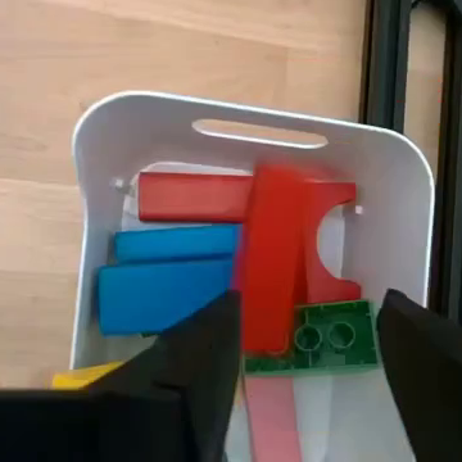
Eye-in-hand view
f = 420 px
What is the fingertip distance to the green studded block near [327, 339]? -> 9.3 cm away.
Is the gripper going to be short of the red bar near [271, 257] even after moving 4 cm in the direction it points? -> Yes.
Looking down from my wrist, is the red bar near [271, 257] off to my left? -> Yes.
